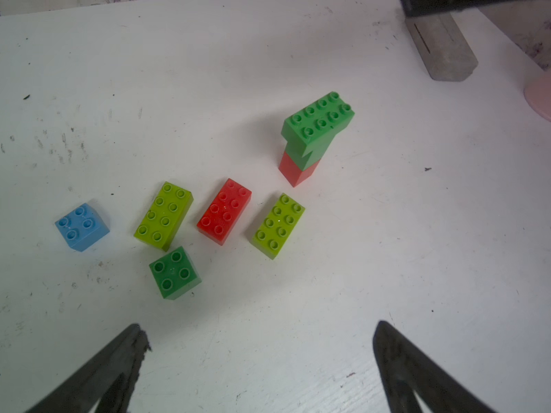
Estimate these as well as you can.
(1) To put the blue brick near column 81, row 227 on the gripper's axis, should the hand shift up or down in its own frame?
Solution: down
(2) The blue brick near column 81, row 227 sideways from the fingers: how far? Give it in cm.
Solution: 17.6cm left
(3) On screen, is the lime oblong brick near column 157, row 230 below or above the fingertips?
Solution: above
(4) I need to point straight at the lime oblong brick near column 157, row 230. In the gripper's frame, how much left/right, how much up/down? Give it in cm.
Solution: 10.5cm left, 4.2cm down
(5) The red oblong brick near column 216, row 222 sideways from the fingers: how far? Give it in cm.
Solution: 4.6cm left
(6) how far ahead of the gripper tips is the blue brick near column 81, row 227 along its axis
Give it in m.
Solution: roughly 0.132m
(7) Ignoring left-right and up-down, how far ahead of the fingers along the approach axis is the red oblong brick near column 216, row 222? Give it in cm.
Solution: roughly 14.9cm
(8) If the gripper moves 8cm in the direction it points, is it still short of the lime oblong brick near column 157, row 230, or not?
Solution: yes
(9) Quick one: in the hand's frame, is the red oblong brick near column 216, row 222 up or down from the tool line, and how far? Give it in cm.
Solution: 4.1cm down
